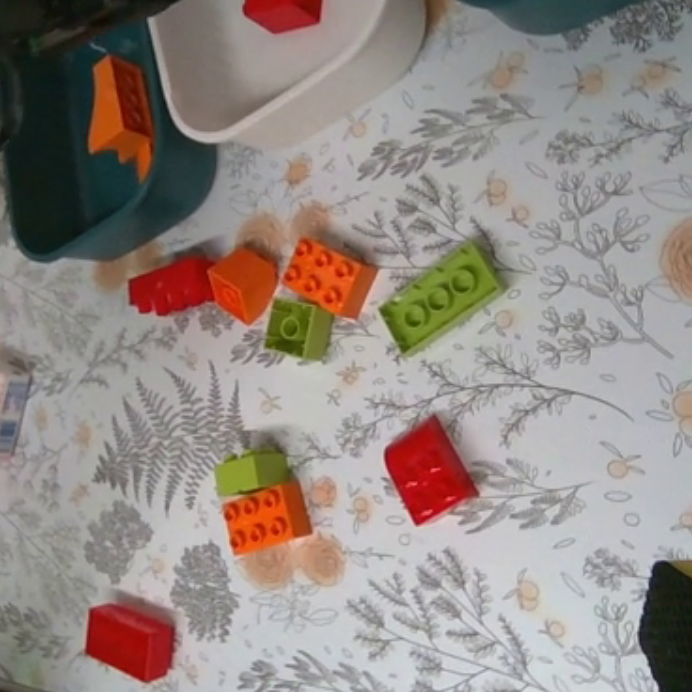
Please tell me the depth of the light green lego near (454, 290) as seen from the camera. Give it in centimeters. Just the number.
38.0
Next: overall length of the light green lego near (454, 290). Give it in centimeters. Just the number.
6.5
Looking at the orange lego near (337, 283), how wide is it in centimeters? Just the number.
3.1
What's the overall length of the orange lego near (337, 283) in centimeters? Just the number.
4.9
What is the distance between the camera and the green brick near (249, 471) in centimeters? Just the number.
42.3
